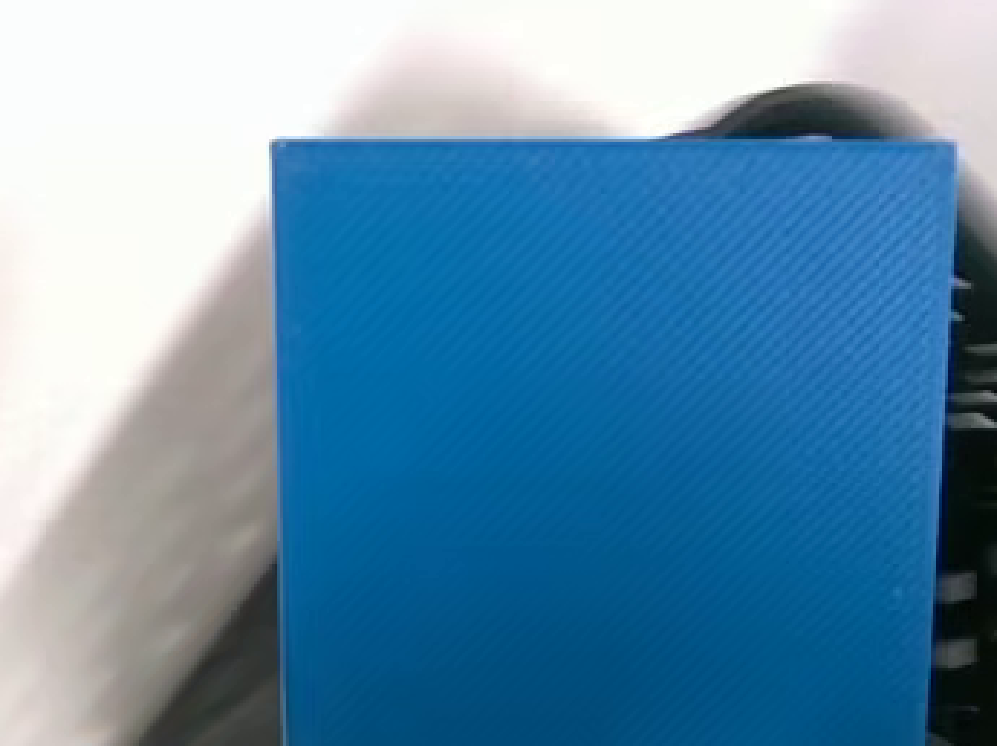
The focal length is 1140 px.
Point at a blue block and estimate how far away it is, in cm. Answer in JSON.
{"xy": [611, 388], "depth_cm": 7.0}
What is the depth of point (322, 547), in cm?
7.1
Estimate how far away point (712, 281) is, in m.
0.069
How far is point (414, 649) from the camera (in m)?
0.072
